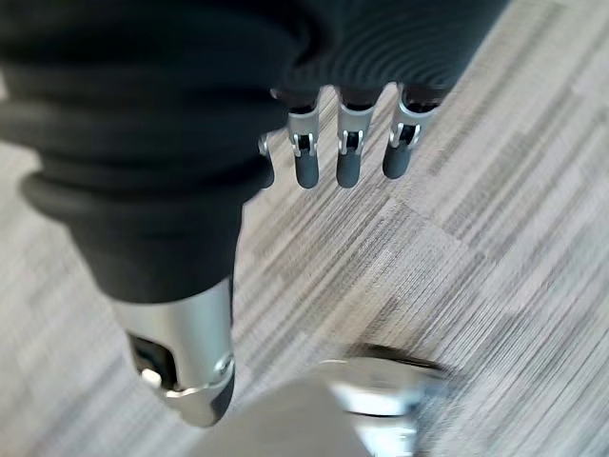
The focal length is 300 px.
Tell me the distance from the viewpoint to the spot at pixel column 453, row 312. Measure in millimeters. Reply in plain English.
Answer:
About 545 mm from the camera.
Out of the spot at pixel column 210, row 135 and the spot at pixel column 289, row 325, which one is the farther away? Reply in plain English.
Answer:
Probably the spot at pixel column 289, row 325.
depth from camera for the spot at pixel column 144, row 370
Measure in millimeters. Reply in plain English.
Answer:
66 mm from the camera.
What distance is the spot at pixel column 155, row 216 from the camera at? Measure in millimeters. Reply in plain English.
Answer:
50 mm or so.
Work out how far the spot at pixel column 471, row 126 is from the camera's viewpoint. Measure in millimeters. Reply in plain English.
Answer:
Roughly 605 mm from the viewpoint.
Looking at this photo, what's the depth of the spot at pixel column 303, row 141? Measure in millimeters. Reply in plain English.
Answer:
Looks like 146 mm.
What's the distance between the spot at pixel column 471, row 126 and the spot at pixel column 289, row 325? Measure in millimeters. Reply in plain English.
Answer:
Roughly 543 mm in a straight line.
